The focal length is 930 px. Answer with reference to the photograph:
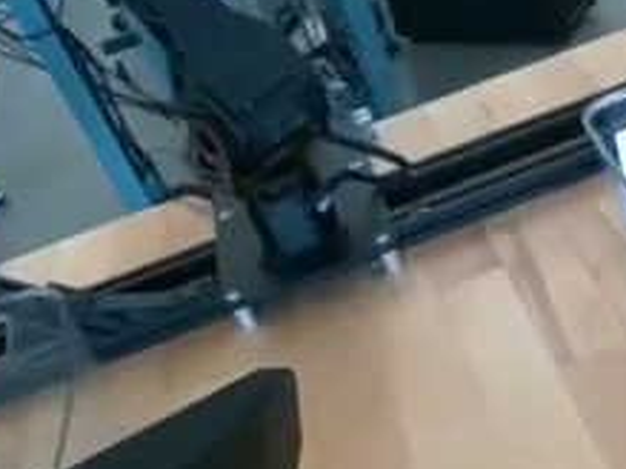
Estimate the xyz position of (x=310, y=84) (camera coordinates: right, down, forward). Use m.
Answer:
(0.001, -0.097, 0.614)

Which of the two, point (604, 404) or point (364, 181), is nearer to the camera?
point (604, 404)

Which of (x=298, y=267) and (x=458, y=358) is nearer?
(x=458, y=358)

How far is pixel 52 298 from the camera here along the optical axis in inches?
22.96

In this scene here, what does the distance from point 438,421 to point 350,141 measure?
0.807 feet

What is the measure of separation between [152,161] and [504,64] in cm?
99.7

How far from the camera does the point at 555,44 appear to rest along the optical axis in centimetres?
261.0

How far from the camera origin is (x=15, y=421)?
2.168 feet

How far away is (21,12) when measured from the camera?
1861 millimetres

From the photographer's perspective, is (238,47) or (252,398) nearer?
(252,398)

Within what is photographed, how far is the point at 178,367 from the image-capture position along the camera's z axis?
0.642 meters

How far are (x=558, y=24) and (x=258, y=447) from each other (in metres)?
2.639

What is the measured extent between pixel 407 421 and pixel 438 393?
0.025m

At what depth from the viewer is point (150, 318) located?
2.183ft

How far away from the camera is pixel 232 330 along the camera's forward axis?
25.66 inches

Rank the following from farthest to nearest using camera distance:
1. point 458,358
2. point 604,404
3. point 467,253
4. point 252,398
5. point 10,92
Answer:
1. point 10,92
2. point 467,253
3. point 458,358
4. point 604,404
5. point 252,398

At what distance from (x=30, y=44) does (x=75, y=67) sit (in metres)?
0.093

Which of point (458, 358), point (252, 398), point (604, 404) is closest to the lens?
point (252, 398)

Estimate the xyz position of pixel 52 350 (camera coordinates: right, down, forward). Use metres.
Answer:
(-0.160, 0.074, 0.624)

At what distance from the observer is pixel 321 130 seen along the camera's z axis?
63.6 cm

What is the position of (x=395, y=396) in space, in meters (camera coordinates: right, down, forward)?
(0.050, 0.095, 0.540)

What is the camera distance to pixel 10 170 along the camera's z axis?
2918 mm

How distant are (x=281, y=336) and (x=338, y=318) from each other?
0.039 m
